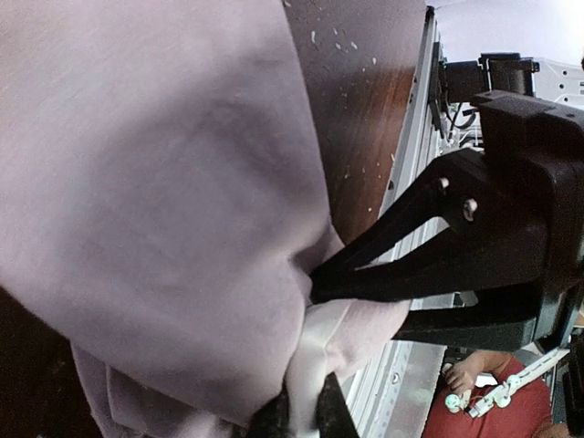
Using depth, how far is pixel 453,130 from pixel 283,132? 0.414 meters
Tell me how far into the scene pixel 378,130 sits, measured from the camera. 0.181 meters
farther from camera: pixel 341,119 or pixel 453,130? Pixel 453,130
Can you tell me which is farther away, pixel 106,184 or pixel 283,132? Pixel 283,132
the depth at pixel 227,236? 0.079 meters
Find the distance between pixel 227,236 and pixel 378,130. 0.138 meters
